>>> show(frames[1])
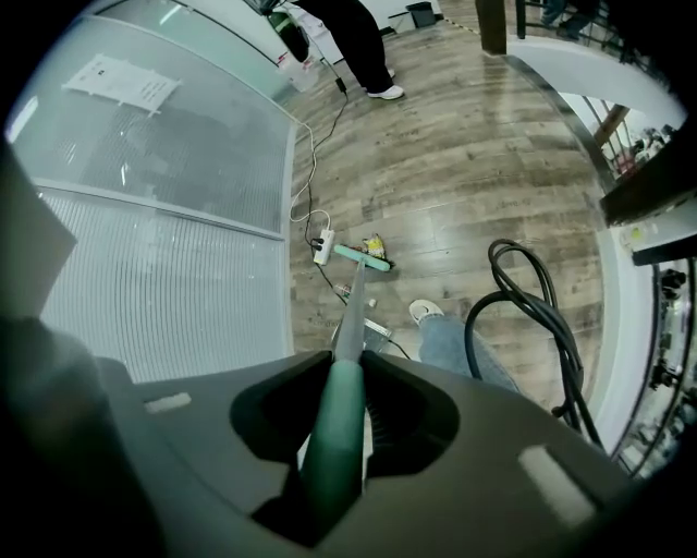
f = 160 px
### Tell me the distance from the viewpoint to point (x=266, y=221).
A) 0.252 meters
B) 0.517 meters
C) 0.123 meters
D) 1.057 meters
D

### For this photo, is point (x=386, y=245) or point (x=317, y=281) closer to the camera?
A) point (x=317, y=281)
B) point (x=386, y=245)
B

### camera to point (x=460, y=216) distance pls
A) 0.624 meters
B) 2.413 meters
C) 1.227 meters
A

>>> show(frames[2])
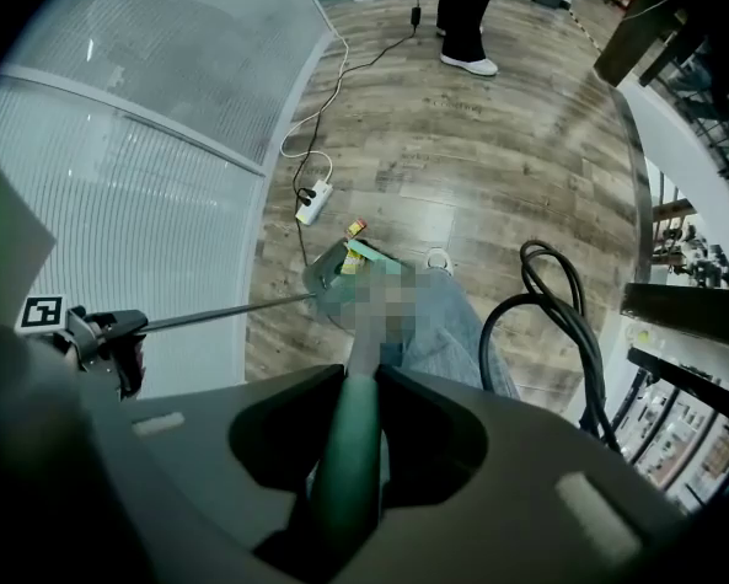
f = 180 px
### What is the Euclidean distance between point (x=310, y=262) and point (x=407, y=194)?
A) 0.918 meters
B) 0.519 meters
B

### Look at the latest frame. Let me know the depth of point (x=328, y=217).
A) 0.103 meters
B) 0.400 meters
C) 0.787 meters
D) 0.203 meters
C

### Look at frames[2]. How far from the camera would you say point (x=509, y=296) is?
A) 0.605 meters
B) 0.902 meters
A

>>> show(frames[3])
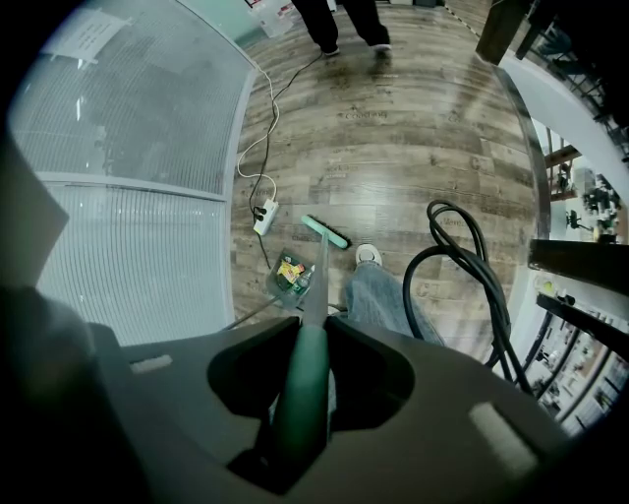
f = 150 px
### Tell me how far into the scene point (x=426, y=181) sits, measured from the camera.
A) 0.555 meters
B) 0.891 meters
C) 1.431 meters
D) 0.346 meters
A

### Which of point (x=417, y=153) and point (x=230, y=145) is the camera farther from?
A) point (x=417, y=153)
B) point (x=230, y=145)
B

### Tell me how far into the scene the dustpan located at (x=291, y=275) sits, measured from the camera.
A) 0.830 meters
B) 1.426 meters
A

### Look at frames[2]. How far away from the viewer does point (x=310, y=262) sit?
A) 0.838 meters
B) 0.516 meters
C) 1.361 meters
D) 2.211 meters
A

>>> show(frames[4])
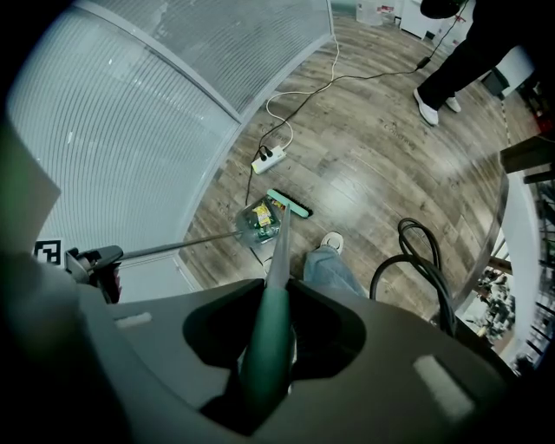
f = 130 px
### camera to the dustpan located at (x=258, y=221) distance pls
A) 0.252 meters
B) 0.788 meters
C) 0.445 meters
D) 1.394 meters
B

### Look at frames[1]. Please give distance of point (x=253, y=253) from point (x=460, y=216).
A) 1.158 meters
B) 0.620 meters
A

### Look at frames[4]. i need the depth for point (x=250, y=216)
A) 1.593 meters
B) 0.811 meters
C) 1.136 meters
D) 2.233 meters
B

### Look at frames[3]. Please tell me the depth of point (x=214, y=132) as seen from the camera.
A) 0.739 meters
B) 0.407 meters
A

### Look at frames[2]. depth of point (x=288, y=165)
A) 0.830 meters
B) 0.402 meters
A

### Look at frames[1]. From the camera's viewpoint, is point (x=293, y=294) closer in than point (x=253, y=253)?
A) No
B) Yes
A

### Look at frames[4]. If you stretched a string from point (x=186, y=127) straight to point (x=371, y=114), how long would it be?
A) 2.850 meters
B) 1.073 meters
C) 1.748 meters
B

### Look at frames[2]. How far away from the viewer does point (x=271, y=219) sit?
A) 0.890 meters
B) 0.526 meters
A

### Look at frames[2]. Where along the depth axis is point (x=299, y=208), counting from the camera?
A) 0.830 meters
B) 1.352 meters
A

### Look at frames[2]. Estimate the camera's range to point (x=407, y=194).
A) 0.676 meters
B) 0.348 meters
A

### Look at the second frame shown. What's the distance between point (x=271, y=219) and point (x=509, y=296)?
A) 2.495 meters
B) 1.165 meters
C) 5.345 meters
B

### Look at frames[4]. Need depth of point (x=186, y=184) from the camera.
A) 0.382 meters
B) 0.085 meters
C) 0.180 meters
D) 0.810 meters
D

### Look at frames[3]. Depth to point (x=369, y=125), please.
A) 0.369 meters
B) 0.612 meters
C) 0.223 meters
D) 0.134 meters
B

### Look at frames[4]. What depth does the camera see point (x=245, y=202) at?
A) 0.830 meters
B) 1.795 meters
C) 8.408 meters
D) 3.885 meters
A

